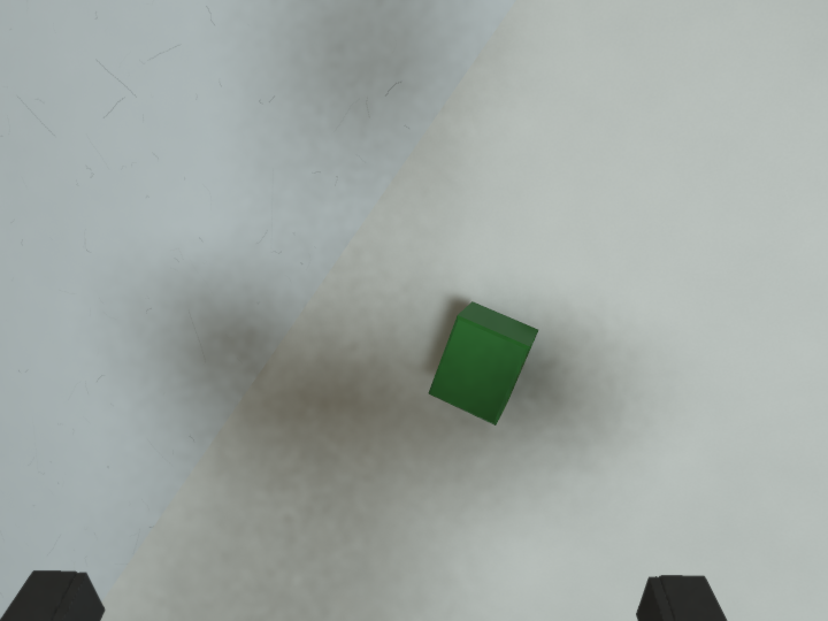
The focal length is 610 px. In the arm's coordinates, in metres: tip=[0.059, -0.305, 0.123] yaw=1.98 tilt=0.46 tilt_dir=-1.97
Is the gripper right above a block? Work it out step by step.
Block: pixel (482, 361)
Spot straight below the gripper: (497, 380)
Gap right in the image: about -0.005 m
Gap up in the image: about 0.006 m
Image right, in the arm's axes = (cos(yaw), sin(yaw)) = (cos(1.98), sin(1.98)) = (-0.398, 0.917)
Image up, in the arm's axes = (-sin(yaw), cos(yaw)) = (-0.917, -0.398)
Move = gap right * image right + gap up * image up = -0.005 * (-0.398, 0.917) + 0.006 * (-0.917, -0.398) = (-0.004, -0.007) m
Target = tip + move = (0.059, -0.305) + (-0.004, -0.007) = (0.055, -0.312) m
Distance to move = sqrt((-0.004)^2 + (-0.007)^2) = 0.008 m
Lined up (within 0.02 m)? 0.008 < 0.02, so yes
